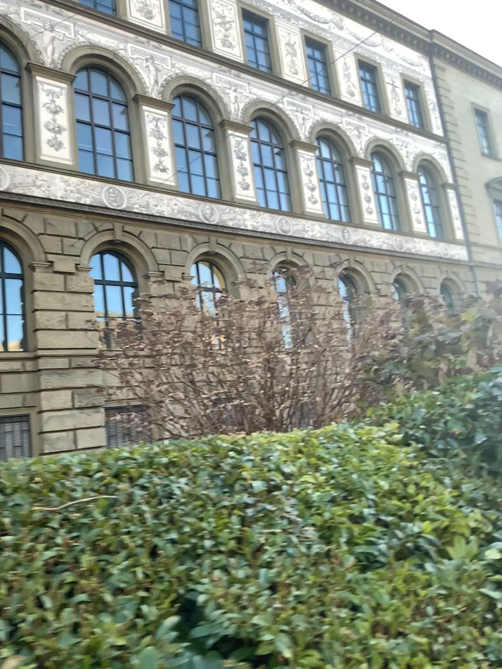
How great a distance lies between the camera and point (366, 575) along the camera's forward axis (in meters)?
1.40

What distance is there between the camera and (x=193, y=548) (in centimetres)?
139

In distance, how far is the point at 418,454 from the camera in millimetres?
2279

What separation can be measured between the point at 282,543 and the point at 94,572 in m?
0.50

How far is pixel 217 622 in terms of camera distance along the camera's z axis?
1.16m

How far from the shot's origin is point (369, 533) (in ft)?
5.31

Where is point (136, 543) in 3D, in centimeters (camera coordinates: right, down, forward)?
(-28, 53, 137)

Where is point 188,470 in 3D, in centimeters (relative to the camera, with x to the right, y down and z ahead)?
(-20, 47, 183)

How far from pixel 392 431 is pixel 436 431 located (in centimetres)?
19

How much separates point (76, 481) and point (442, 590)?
1.05 metres

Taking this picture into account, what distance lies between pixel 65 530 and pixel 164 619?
0.38 meters

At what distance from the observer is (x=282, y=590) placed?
1.28 meters

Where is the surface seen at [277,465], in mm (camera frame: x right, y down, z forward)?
(96, 485, 1947)

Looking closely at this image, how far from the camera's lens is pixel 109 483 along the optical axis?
65.0 inches

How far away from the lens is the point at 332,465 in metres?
2.01

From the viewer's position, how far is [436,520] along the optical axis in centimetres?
177
